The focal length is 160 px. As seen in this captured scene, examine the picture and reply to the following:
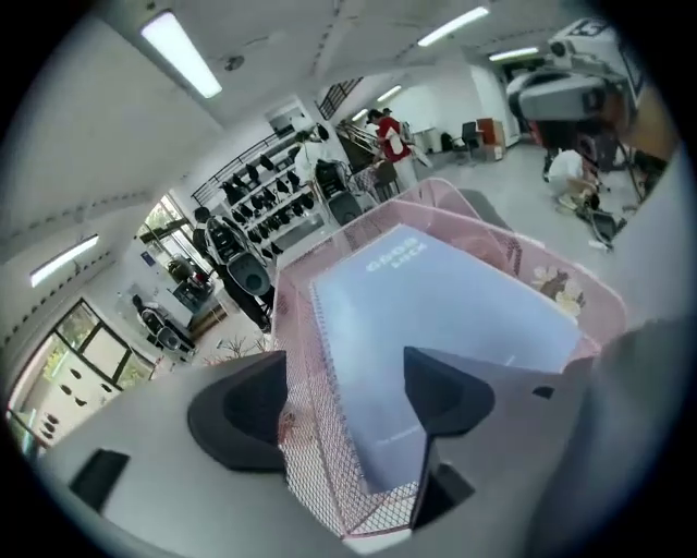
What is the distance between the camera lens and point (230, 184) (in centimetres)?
198.9

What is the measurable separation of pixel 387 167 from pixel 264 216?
7.543 feet

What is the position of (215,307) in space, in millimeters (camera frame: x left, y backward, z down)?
(2791, -2917, 716)

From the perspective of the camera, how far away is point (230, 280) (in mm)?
1459

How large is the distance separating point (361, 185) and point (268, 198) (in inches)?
69.47

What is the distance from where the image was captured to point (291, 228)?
2.58 m

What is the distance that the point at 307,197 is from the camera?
2.42 meters

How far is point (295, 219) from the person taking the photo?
2.54 meters

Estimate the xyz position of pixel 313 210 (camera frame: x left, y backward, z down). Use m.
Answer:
(0.541, -2.548, -1.035)

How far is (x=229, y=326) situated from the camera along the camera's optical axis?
2.47 meters

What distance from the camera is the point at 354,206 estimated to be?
1.54 m

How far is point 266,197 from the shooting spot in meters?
2.25

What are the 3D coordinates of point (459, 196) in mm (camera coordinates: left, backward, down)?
(-186, -225, -128)

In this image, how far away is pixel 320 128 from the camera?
2019 millimetres
